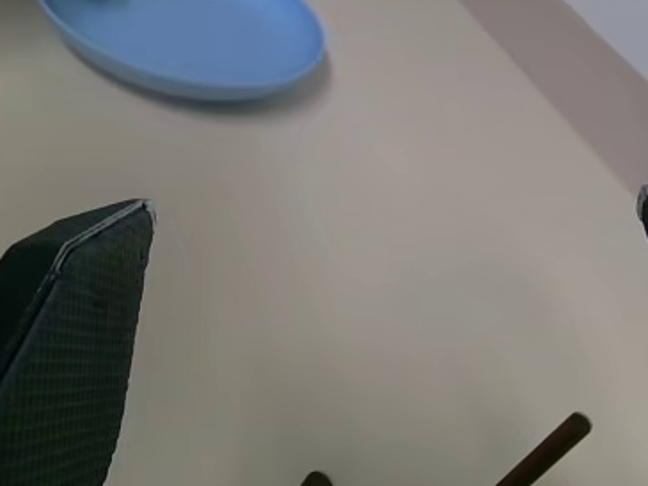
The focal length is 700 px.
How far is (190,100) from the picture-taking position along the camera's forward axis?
42.4 centimetres

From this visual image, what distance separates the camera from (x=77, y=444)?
0.251 ft

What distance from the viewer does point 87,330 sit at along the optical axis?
79 millimetres

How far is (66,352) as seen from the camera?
7.3 centimetres

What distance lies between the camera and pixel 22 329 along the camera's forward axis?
0.07 m

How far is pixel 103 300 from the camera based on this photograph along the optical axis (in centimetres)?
8.4

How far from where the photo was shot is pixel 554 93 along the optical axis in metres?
0.64

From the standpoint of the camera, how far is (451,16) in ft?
2.22
